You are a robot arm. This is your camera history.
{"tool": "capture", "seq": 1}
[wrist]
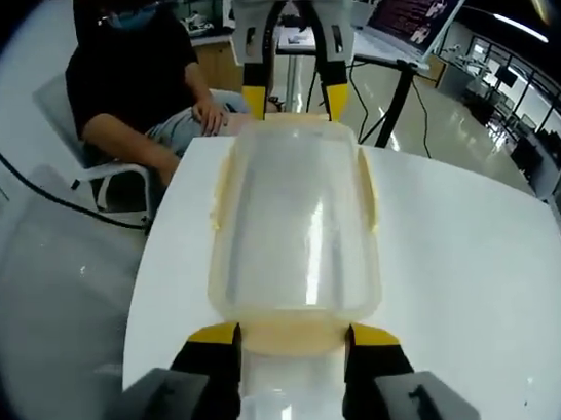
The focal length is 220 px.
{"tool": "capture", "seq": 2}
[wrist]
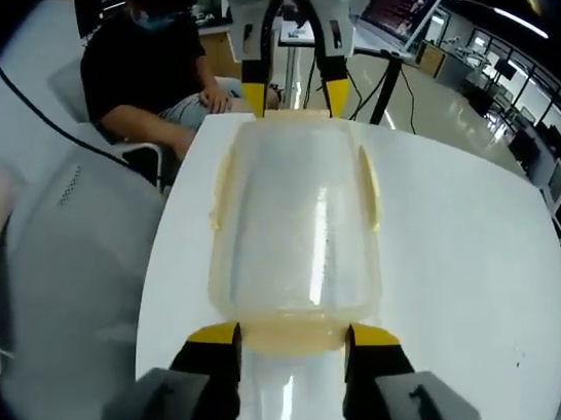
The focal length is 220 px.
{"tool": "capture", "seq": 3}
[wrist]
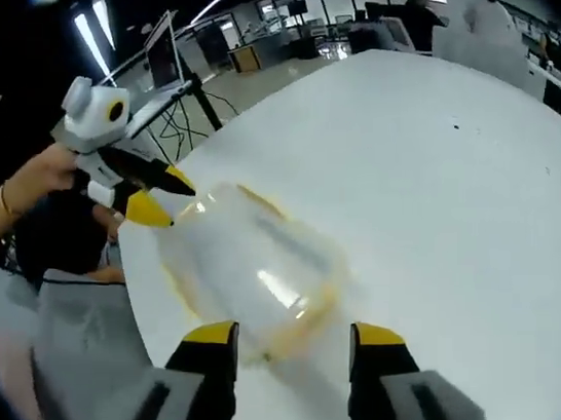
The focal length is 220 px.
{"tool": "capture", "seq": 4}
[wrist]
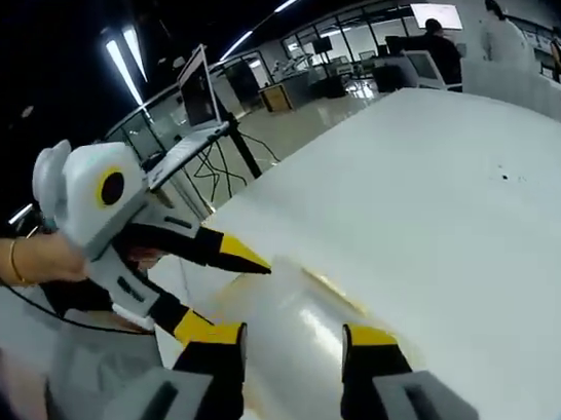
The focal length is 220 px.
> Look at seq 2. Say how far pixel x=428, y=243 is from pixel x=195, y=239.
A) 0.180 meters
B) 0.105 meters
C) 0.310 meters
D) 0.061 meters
C
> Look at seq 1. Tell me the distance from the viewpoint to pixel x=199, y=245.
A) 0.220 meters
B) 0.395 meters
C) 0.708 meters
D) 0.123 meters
A
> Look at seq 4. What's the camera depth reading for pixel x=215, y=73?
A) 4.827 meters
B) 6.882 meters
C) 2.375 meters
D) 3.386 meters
A
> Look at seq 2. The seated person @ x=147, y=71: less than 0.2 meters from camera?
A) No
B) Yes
A
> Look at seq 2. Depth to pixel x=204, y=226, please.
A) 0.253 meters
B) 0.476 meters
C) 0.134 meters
A
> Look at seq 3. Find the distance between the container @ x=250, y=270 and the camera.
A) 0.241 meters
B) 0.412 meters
A
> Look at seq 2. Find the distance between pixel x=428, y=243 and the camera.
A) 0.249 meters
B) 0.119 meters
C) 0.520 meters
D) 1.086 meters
A
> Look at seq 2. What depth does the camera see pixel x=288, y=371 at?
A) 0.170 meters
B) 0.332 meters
A
